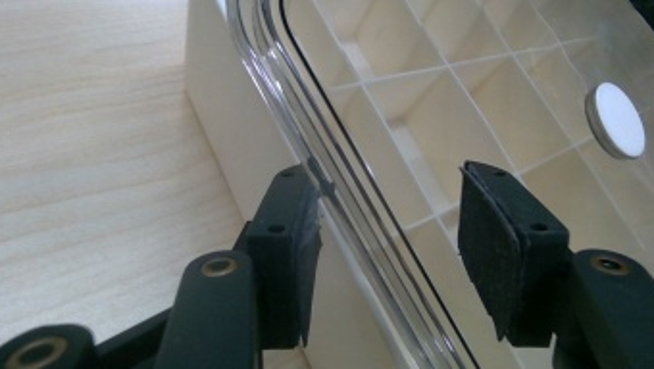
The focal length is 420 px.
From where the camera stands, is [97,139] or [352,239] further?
[97,139]

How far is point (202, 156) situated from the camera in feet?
0.61

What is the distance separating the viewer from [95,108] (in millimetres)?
178

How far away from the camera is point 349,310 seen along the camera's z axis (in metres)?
0.10

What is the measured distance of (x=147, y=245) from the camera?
6.47 inches

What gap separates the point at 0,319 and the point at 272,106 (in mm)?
118

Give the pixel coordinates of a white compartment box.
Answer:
(233, 131)

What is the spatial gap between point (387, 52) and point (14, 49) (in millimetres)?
171

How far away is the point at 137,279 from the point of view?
0.16 meters

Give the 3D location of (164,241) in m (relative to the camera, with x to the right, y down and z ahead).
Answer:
(-0.063, 0.022, 0.167)

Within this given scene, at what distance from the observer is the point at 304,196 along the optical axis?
8.4 cm

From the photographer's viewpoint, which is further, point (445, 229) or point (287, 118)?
point (445, 229)

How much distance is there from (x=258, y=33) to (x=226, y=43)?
30 mm

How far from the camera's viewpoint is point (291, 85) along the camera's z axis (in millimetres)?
97

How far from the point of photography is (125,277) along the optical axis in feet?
0.52

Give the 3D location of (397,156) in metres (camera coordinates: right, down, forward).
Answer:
(0.029, -0.011, 0.169)

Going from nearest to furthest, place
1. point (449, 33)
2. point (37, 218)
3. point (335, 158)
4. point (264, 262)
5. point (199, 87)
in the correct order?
point (264, 262)
point (335, 158)
point (37, 218)
point (199, 87)
point (449, 33)

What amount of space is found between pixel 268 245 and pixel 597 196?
21.4 cm
